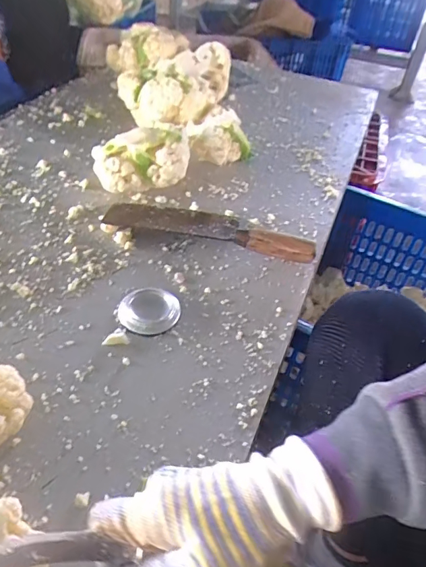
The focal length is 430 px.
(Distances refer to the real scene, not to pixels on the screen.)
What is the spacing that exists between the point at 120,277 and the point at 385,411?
330 millimetres

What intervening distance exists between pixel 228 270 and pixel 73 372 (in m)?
0.213

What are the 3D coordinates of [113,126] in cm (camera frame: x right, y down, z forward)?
(-17.7, -28.0, 76.5)

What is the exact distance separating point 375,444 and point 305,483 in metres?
0.046

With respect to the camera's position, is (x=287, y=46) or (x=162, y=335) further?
(x=287, y=46)

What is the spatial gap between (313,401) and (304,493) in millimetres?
130

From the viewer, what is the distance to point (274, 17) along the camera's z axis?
129.1 centimetres

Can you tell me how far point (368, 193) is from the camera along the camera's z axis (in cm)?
73.2

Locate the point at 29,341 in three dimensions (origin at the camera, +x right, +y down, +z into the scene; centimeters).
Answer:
(-18.0, 5.6, 42.1)

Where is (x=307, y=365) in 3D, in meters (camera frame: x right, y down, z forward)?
(0.082, 0.072, 0.375)

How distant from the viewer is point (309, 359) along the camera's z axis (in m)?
0.373

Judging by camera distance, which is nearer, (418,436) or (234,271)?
(418,436)

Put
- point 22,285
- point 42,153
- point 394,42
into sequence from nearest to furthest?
point 22,285, point 42,153, point 394,42

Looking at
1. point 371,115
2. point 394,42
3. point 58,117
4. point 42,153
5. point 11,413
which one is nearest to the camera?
point 11,413

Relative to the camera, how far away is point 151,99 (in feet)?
2.224

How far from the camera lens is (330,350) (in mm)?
350

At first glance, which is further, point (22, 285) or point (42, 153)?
point (42, 153)

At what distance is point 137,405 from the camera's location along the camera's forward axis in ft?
1.250

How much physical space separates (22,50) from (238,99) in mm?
780

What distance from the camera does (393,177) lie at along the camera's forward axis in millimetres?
1307

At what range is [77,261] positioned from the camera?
50.5cm

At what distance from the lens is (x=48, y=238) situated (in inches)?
20.91

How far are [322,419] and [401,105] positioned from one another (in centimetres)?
222.7
